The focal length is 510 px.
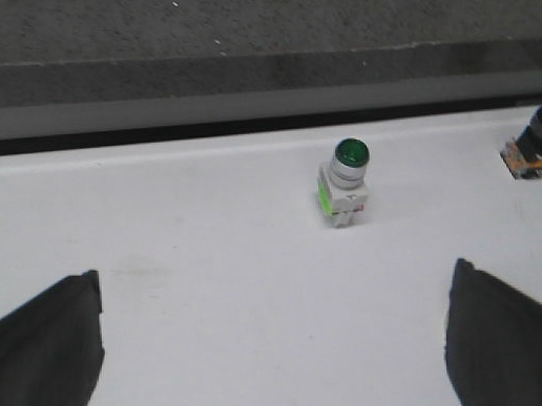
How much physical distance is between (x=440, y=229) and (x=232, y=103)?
211 millimetres

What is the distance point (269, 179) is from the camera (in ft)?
1.474

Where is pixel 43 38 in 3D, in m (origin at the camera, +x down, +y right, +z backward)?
(-0.120, -0.165, -0.374)

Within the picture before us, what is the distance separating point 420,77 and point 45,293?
0.433 metres

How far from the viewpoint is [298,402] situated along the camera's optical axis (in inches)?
13.52

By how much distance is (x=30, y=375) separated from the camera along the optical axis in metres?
0.076

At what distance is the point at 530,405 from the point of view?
0.254 ft

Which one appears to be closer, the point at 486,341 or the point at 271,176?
the point at 486,341

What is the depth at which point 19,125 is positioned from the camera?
0.415 m

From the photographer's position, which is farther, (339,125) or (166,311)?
(339,125)

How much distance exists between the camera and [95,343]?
3.85 inches

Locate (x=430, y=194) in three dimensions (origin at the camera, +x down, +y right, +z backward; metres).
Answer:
(-0.008, 0.143, -0.464)

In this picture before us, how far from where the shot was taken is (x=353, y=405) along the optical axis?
347 mm

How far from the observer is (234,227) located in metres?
0.416

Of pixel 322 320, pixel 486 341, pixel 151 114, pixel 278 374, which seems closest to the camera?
pixel 486 341

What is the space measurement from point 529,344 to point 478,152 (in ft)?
1.508

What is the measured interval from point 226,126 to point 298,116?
72mm

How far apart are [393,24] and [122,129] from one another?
0.254 meters

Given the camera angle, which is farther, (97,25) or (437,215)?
(437,215)

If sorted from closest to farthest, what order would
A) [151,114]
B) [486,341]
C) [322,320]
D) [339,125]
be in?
[486,341] < [322,320] < [151,114] < [339,125]

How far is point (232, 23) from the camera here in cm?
41.6

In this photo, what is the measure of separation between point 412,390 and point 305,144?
0.229 meters

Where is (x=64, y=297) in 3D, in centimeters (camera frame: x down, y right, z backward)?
(1.6, -3.5, -9.0)
